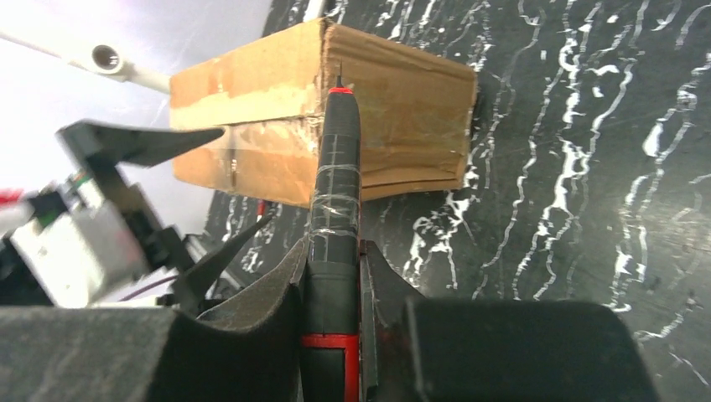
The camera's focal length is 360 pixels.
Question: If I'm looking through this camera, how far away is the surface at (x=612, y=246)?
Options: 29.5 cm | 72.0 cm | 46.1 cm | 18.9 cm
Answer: 29.5 cm

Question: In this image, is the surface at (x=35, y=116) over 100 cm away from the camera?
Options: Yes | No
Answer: No

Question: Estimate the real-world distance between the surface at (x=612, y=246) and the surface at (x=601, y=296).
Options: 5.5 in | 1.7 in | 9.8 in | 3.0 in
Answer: 1.7 in

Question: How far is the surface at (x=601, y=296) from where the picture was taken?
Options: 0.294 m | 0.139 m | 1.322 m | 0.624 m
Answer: 0.294 m

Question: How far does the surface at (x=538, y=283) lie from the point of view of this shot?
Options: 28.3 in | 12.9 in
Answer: 12.9 in

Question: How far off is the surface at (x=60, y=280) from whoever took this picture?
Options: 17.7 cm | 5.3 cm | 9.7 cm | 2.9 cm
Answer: 17.7 cm

